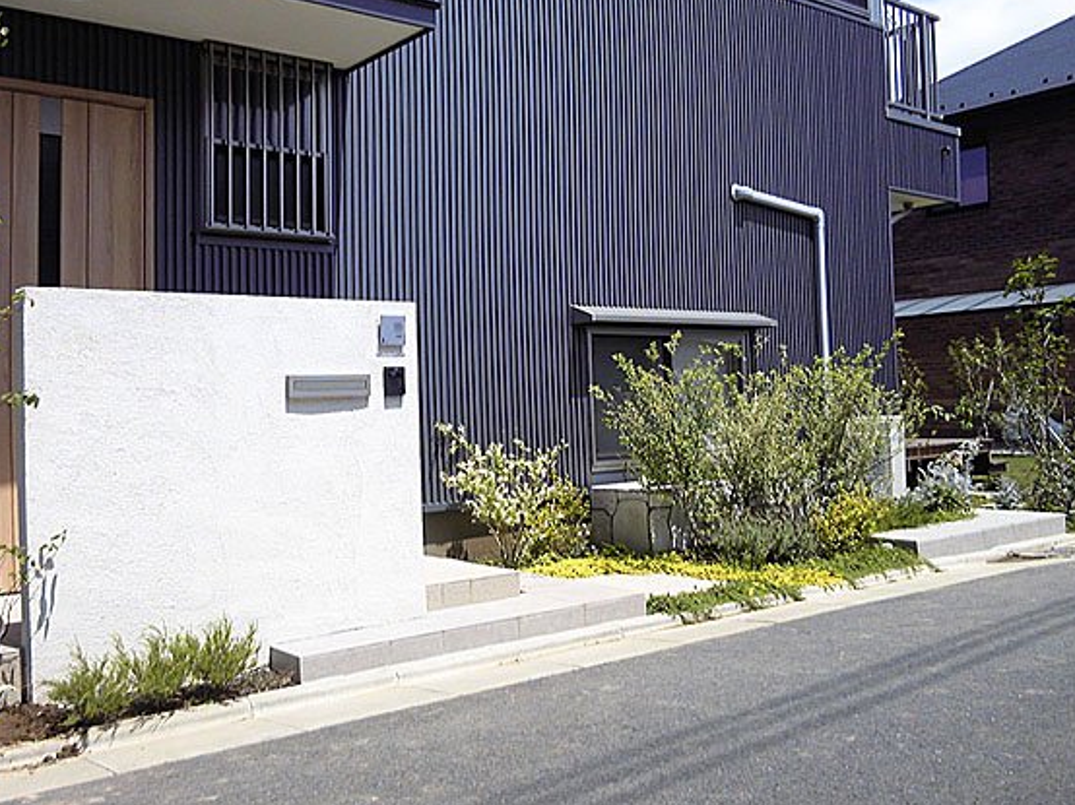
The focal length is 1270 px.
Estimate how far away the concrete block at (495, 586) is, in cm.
832.0
